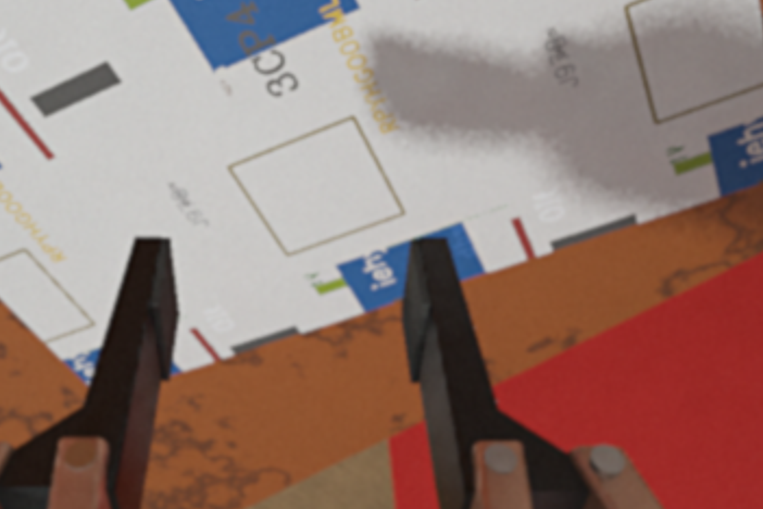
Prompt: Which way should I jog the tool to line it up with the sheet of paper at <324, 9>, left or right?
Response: right

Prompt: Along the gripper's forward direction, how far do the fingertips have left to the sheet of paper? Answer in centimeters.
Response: 11.5 cm

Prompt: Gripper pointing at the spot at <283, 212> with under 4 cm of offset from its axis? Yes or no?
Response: no

